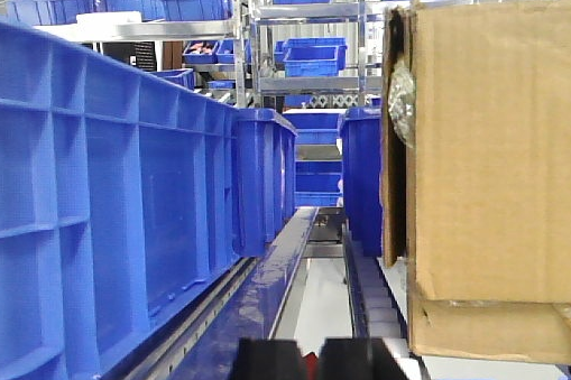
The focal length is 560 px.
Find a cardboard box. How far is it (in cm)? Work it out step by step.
Position in the image: (532, 178)
Opposite edges: (525, 2), (525, 360)
Size in the image = 360 - 2 = 358 px
Real size ≈ 18.7 cm
Distance = focal length × real size / size in the image = 560 × 18.7 / 358 = 29.3 cm
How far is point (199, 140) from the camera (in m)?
0.44
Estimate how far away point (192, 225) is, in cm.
43.8
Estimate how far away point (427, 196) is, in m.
0.30
